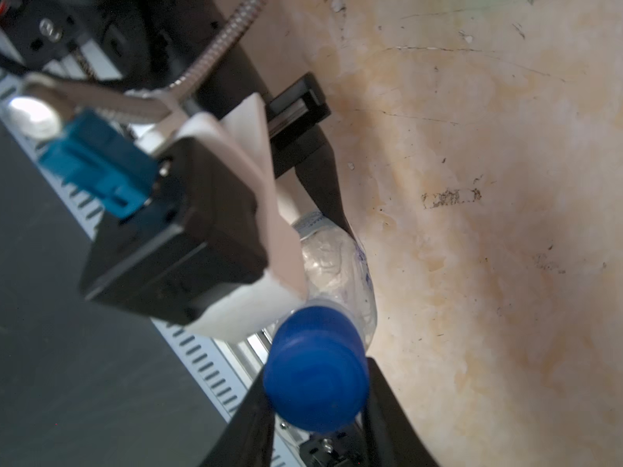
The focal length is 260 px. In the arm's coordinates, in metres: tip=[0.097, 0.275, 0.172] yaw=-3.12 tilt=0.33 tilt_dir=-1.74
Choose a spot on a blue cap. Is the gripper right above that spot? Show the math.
Blue cap: at (317, 372)
Where the gripper would land: (309, 260)
Offset right in the image ≈ -0.003 m
Offset up in the image ≈ 0.016 m (measured in the arm's xy plane; from this camera angle, the point appears below the landing spot)
Image right, in the arm's axes = (cos(yaw), sin(yaw)) = (cos(-3.12), sin(-3.12)) = (-1.000, -0.022)
Image up, in the arm's axes = (-sin(yaw), cos(yaw)) = (0.022, -1.000)
Move = offset right * image right + offset up * image up = -0.003 * (-1.000, -0.022) + 0.016 * (0.022, -1.000) = (0.003, -0.016) m
New position = tip + move = (0.097, 0.275) + (0.003, -0.016) = (0.100, 0.259) m
Distance to move = sqrt(0.003^2 + (-0.016)^2) = 0.016 m
Lined up (within 0.02 m)? 0.016 < 0.02, so yes
